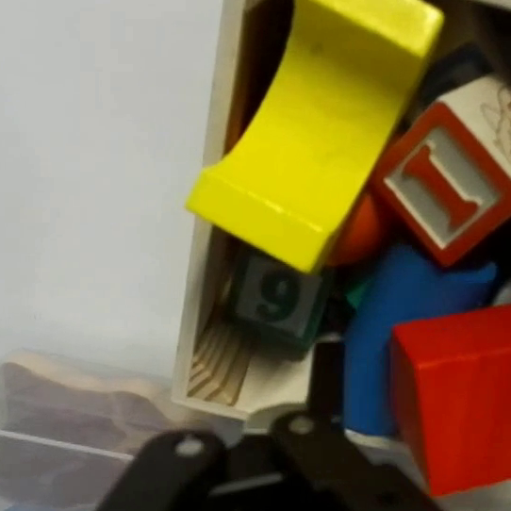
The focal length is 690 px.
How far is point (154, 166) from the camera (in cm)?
23.0
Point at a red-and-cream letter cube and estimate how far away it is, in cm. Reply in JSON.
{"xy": [479, 155], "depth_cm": 15.1}
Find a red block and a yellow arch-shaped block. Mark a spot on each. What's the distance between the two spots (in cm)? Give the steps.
Red block: pixel (484, 371), depth: about 16.1 cm
Yellow arch-shaped block: pixel (278, 189), depth: about 14.7 cm
Gap in the image plane: about 6.1 cm
Depth gap = 16.1 - 14.7 = 1.4 cm
Total distance = sqrt(gap in the image plane^2 + depth gap^2) = sqrt(6.1^2 + 1.4^2) = 6.3 cm
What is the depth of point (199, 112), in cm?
22.1
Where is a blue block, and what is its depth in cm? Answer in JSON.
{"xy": [416, 291], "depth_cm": 17.9}
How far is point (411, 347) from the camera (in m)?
0.167
